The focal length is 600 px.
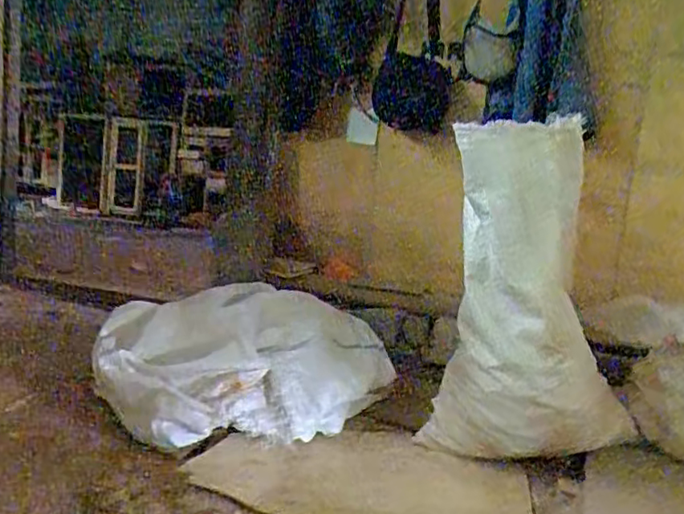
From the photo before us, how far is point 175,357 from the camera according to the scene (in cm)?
135.0

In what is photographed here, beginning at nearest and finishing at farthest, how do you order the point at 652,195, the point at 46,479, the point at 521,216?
the point at 46,479 < the point at 521,216 < the point at 652,195

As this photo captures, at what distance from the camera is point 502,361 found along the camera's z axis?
1356 millimetres

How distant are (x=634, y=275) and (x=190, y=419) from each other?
1.07m

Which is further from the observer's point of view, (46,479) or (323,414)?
(323,414)

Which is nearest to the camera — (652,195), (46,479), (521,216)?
(46,479)

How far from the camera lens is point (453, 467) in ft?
4.49

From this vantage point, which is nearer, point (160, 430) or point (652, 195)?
point (160, 430)

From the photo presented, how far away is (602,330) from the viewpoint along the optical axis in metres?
1.39

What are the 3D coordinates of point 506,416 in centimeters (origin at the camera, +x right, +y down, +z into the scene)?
(37.2, 36.1, 135.7)

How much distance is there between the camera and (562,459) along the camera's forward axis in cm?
133.4

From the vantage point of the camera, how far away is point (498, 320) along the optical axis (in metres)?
1.37

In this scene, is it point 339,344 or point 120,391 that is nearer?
point 120,391

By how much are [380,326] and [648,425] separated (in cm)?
70.9

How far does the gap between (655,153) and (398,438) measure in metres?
0.92

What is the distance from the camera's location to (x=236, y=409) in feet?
4.37

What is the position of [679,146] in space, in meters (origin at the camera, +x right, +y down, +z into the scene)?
(0.794, -0.260, 1.409)

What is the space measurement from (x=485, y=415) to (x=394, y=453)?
0.23 m

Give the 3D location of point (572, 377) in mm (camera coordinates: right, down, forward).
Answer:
(510, 266, 1326)

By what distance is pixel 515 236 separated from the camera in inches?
52.02

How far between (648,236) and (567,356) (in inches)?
14.51

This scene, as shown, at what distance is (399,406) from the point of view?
5.046 feet

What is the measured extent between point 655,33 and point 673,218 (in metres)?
0.44
